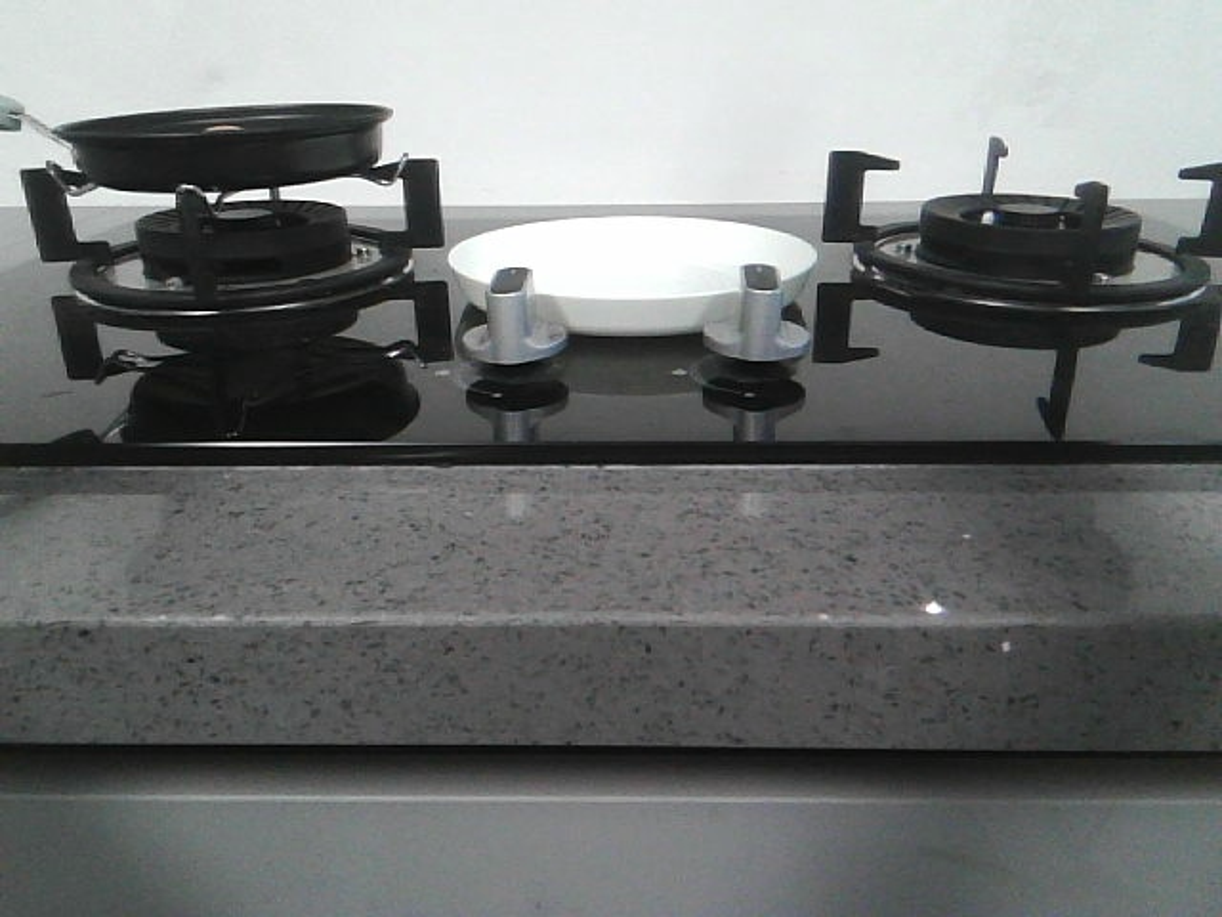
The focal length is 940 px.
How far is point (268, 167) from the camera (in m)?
0.440
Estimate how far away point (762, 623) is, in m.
0.233
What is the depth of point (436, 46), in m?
0.747
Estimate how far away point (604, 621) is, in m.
0.234
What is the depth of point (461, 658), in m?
0.237
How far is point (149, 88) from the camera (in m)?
0.764
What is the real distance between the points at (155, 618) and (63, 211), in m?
0.365
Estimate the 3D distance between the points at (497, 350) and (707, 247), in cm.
23.0
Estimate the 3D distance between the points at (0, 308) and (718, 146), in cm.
64.6
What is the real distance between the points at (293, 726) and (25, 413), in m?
0.785
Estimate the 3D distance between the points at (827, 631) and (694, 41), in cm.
63.0
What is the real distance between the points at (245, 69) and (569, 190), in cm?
27.6
